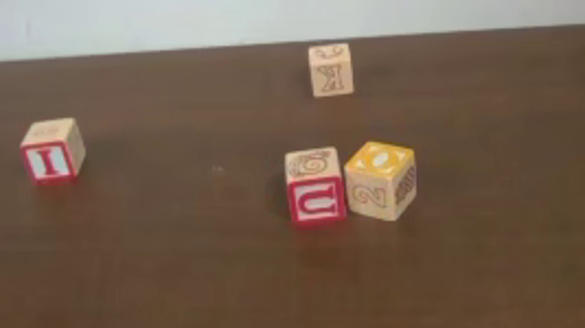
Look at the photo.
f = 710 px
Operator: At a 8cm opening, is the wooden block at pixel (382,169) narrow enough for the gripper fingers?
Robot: yes
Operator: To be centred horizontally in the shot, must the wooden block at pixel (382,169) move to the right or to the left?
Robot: left
